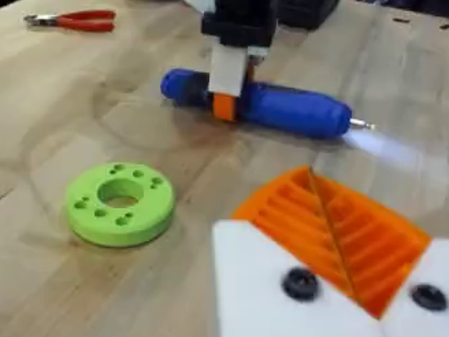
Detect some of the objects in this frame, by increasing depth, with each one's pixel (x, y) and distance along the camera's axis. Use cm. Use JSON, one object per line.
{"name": "lime green ring", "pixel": [89, 215], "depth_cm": 38.7}
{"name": "red handled pliers", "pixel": [99, 21], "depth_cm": 75.2}

